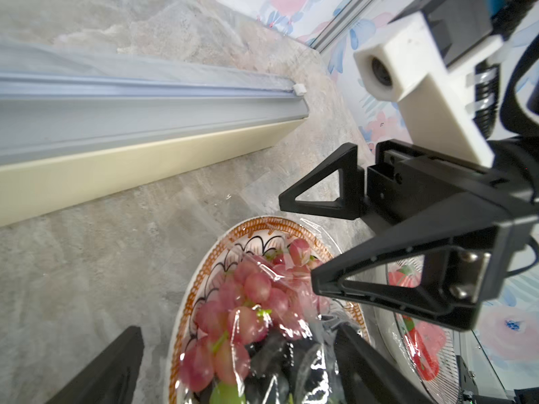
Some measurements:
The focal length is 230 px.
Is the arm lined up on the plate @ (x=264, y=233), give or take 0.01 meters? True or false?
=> false
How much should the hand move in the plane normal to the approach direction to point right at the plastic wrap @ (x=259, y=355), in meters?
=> 0.011 right, 0.040 down
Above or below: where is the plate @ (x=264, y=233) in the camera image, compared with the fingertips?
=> above
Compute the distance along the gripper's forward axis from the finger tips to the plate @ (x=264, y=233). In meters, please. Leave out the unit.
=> 0.086
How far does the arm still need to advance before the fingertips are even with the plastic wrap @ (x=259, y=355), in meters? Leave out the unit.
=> 0.016
